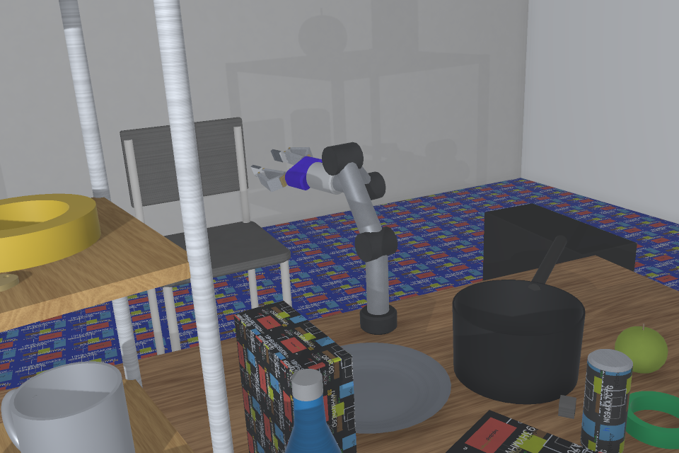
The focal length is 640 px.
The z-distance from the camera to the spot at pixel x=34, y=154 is 314.6 centimeters.
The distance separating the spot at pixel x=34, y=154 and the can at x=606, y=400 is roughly 303.9 centimeters.
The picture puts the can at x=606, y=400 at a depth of 79.4 centimeters.
